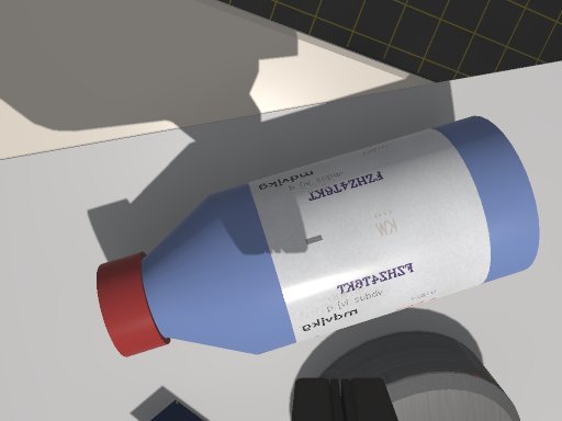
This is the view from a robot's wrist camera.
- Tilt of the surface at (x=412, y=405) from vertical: 90 degrees
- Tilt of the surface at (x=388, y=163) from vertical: 20 degrees
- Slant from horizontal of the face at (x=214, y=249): 54 degrees
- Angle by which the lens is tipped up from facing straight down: 25 degrees
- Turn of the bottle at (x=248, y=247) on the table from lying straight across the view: 14 degrees
